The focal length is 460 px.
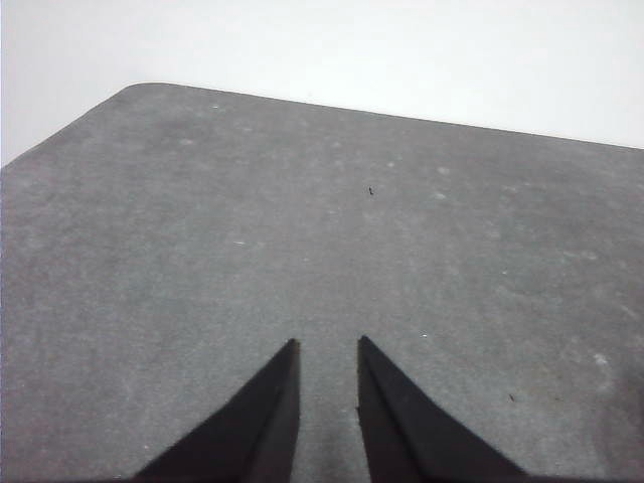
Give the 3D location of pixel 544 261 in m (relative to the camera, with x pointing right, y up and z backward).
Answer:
(0.191, -0.017, -0.407)

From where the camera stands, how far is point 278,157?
1.706ft

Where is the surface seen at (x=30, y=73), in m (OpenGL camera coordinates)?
(-0.440, 0.248, -0.674)

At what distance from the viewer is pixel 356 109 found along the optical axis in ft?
2.31

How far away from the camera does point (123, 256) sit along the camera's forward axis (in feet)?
1.10

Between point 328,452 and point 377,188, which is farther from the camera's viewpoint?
point 377,188

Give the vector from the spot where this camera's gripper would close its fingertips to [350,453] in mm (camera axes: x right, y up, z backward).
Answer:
(9, -75, -105)

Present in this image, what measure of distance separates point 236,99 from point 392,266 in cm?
42.3

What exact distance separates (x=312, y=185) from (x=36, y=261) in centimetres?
25.1

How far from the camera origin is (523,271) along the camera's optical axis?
39.0 cm

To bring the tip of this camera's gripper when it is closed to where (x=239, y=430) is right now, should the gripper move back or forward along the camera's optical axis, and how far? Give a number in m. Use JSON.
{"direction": "back", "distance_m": 0.044}

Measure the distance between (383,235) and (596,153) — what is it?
1.509ft

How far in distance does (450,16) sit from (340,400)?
0.57m

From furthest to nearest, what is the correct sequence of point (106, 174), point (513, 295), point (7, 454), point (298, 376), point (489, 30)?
point (489, 30), point (106, 174), point (513, 295), point (7, 454), point (298, 376)

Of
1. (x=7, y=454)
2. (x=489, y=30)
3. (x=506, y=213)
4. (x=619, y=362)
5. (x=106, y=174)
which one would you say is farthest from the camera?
(x=489, y=30)

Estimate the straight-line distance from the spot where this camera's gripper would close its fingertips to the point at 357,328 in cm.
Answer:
18.3

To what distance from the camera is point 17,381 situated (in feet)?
0.77

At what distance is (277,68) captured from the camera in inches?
26.43

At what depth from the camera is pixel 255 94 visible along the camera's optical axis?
692mm

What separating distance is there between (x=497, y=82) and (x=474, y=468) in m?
0.70

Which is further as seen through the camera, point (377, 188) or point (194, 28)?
point (194, 28)

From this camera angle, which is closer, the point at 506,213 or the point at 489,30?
the point at 506,213

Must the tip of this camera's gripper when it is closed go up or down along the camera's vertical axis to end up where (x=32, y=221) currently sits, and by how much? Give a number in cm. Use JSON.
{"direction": "up", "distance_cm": 4.5}

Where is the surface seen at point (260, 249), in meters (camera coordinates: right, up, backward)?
(-0.056, -0.006, -0.365)

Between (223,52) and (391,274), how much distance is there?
46.8 cm

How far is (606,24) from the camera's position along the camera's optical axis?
62.8cm

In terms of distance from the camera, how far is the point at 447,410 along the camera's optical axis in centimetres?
25.8
